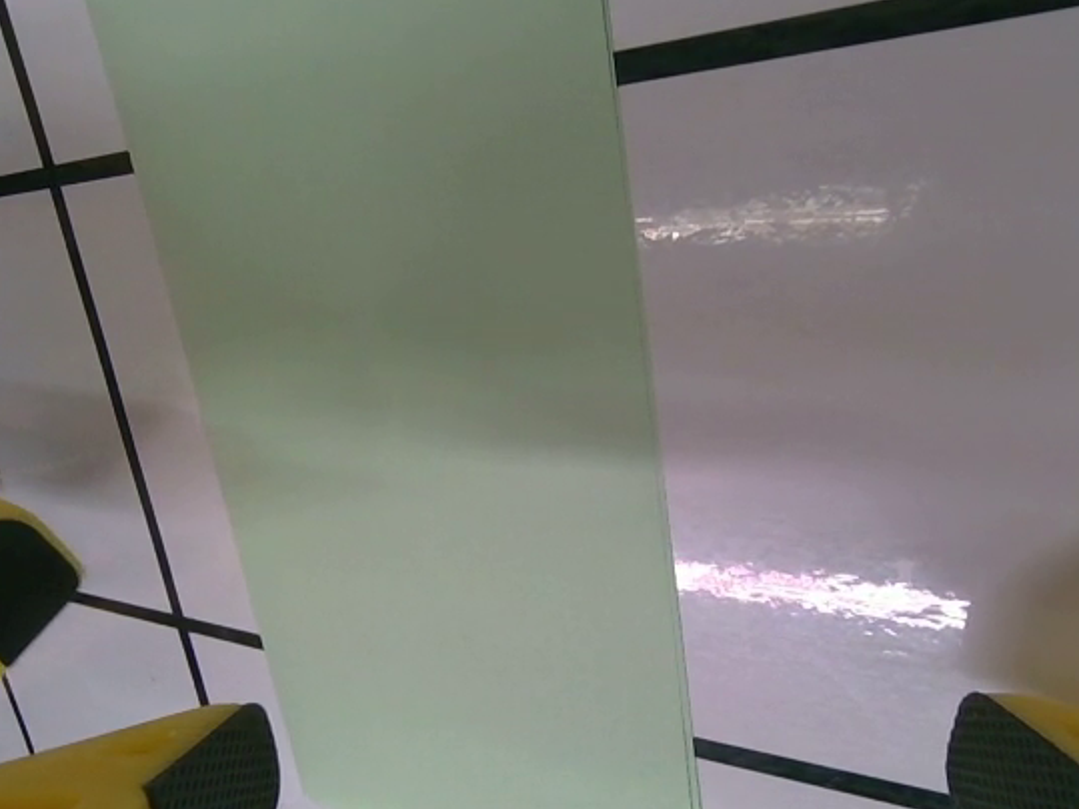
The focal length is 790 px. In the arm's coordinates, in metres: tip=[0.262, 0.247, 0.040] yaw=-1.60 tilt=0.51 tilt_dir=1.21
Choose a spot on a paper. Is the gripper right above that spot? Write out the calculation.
Paper: at (415, 403)
Spot straight below the gripper: (703, 623)
Error right in the picture ≈ -0.050 m
Error up in the picture ≈ 0.030 m
Picture right, in the arm's axes = (cos(yaw), sin(yaw)) = (cos(-1.60), sin(-1.60)) = (-0.029, -1.000)
Picture up, in the arm's axes = (-sin(yaw), cos(yaw)) = (1.000, -0.029)
Move = error right * picture right + error up * picture up = -0.050 * (-0.029, -1.000) + 0.030 * (1.000, -0.029) = (0.031, 0.049) m
New position = tip + move = (0.262, 0.247) + (0.031, 0.049) = (0.293, 0.296) m
Distance to move = sqrt(0.031^2 + 0.049^2) = 0.058 m
Lined up (within 0.02 m)? 0.058 >= 0.02, so no
